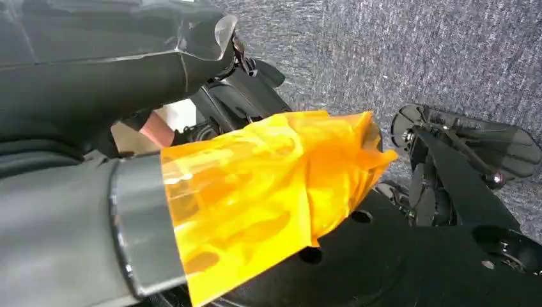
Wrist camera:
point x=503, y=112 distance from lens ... 0.371 metres
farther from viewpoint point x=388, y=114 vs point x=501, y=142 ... Point x=388, y=114
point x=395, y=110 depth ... 0.467 metres
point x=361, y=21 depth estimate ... 0.463 metres
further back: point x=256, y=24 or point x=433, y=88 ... Point x=256, y=24
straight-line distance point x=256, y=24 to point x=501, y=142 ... 0.504 metres
